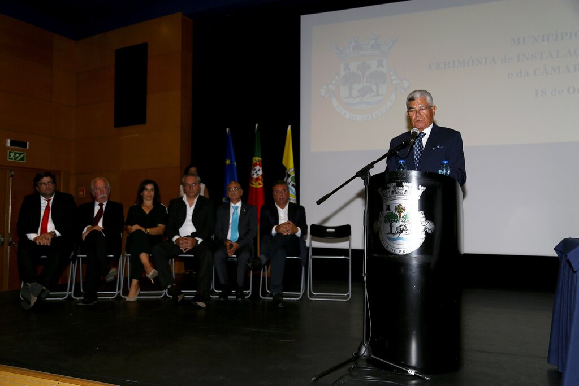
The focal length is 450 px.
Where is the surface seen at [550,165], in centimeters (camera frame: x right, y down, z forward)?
(264, -27, 452)

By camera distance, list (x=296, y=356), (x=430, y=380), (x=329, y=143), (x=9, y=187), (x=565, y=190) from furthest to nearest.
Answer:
(x=9, y=187), (x=329, y=143), (x=565, y=190), (x=296, y=356), (x=430, y=380)

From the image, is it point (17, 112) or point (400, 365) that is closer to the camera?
point (400, 365)

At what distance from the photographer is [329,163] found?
5.52m

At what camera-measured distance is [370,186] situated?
2371 mm

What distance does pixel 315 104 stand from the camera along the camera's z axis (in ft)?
18.5

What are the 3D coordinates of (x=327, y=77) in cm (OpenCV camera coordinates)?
(47, -145, 560)

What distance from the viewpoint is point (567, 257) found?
6.75ft

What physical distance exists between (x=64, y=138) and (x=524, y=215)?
7036 millimetres

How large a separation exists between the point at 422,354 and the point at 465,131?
10.9 ft

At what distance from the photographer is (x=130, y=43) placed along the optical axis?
286 inches

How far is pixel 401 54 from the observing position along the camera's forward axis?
17.1ft

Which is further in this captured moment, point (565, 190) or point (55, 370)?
point (565, 190)

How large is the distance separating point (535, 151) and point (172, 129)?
4894 mm

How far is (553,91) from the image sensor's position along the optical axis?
14.8 feet

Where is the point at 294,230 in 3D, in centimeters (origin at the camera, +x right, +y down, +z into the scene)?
(6, 39, 461)

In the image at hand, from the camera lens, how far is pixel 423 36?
510cm

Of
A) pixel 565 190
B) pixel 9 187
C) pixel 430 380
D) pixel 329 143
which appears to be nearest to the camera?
pixel 430 380

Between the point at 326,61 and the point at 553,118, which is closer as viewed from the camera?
the point at 553,118

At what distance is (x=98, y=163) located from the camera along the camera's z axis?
747cm

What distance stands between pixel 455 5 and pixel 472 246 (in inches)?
105

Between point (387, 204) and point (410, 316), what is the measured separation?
0.55m

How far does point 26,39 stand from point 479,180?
22.7 feet
